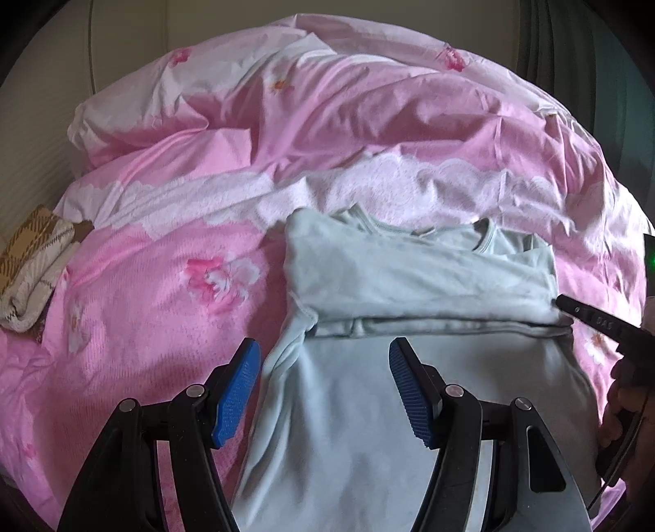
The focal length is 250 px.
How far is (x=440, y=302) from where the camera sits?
170 mm

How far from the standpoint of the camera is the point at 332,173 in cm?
26.9

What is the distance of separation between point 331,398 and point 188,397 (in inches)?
3.63

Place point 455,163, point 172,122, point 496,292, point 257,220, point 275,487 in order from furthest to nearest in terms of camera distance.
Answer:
point 172,122
point 455,163
point 257,220
point 496,292
point 275,487

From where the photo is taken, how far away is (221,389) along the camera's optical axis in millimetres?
75

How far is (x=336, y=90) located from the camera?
1.050 ft

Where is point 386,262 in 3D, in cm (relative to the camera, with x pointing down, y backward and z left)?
(-1.2, -19.7, -5.0)

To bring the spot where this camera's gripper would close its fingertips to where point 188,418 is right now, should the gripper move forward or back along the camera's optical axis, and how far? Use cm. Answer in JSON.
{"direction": "back", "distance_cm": 7.2}

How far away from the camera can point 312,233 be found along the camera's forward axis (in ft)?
0.712

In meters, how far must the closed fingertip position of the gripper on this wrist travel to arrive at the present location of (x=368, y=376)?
0.042

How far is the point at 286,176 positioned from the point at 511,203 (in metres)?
0.314

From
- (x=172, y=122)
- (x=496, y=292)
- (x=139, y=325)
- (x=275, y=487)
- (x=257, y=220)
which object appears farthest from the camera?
(x=172, y=122)

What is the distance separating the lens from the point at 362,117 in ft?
1.061

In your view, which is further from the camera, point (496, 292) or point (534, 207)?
point (534, 207)

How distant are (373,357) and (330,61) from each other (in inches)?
17.51

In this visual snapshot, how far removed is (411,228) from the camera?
267 millimetres

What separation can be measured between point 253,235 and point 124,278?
0.137 meters

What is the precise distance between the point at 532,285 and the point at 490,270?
5.7 cm

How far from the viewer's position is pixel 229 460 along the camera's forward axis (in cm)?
11.2

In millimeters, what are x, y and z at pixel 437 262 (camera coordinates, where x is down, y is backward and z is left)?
(-14, -213, -103)

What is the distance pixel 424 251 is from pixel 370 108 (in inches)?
9.89

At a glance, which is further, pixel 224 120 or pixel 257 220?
pixel 224 120

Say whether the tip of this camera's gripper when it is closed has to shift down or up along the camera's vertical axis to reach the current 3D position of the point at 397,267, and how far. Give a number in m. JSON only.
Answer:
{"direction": "up", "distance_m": 0.044}

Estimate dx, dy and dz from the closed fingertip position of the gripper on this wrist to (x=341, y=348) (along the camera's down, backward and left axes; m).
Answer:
(0.012, -0.031, -0.012)

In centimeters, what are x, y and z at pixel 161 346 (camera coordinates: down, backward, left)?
(4.9, -15.0, 11.7)

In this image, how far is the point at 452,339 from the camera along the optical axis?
0.160 m

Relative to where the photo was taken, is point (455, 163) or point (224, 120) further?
point (224, 120)
